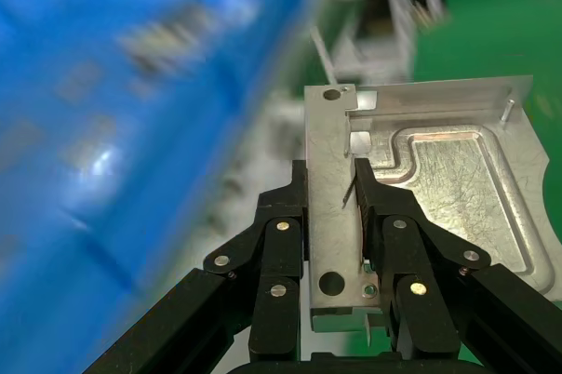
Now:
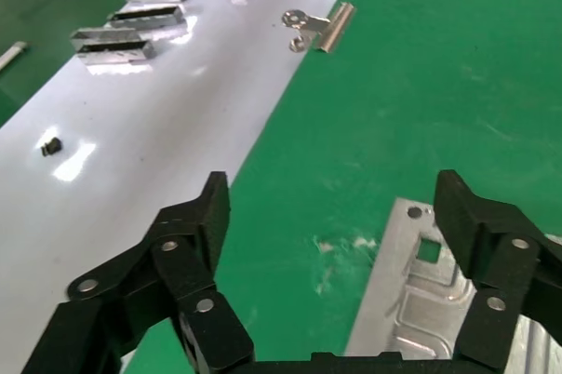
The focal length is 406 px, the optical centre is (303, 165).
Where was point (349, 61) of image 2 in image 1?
hidden
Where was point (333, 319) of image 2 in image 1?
out of view
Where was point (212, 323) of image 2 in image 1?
on the gripper
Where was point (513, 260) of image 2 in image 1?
on the gripper
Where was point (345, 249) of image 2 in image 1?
out of view
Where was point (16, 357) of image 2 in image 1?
out of view
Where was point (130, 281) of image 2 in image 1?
on the gripper
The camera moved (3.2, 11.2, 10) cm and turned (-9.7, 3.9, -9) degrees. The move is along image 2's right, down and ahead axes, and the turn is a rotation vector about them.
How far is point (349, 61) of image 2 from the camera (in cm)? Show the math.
Match in image 1: hidden, so can't triangulate
Depth ≈ 35.0 cm
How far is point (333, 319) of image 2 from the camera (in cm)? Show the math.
Match in image 1: out of view, so can't triangulate
Depth ≈ 22.3 cm
